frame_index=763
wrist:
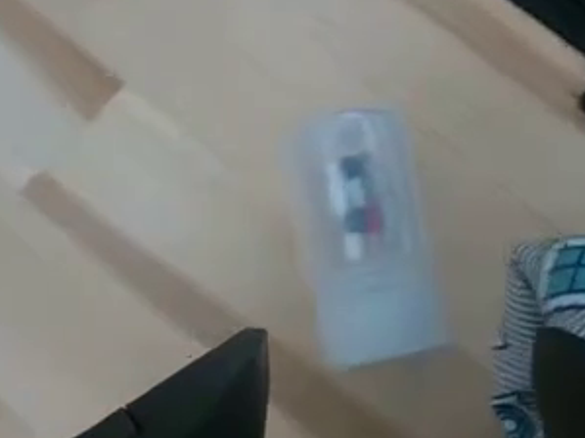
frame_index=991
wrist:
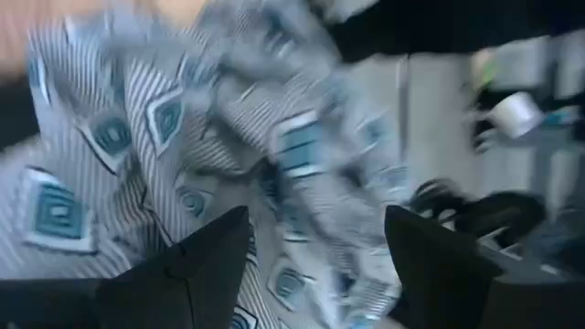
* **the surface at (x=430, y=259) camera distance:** 8 cm.
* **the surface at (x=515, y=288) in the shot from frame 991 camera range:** 5 cm.
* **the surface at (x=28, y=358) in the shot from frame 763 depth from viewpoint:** 18 cm.
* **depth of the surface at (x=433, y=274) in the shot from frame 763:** 18 cm.
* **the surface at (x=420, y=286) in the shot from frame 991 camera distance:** 8 cm.
